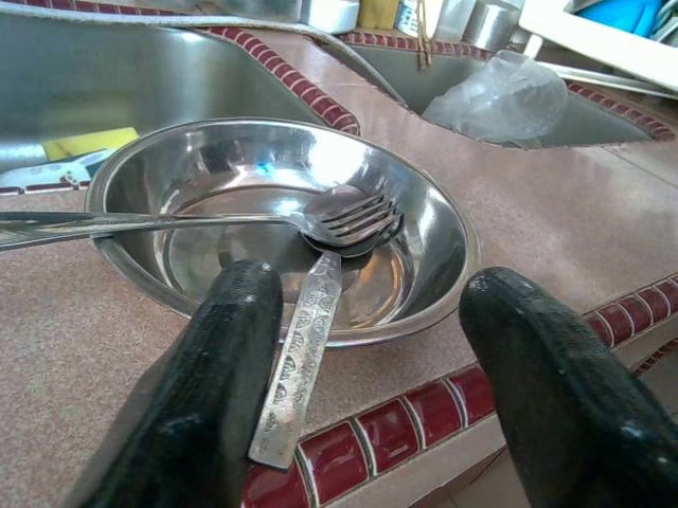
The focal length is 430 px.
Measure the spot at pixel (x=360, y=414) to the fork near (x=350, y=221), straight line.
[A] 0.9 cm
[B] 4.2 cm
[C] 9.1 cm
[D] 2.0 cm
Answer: C
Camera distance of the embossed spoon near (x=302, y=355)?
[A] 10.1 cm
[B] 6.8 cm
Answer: A
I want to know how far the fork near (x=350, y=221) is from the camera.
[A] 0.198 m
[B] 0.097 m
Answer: A
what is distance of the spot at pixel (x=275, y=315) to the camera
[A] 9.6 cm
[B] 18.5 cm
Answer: A
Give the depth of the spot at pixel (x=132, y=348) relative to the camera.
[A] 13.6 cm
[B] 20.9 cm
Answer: A
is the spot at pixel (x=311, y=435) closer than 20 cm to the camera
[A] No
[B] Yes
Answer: B
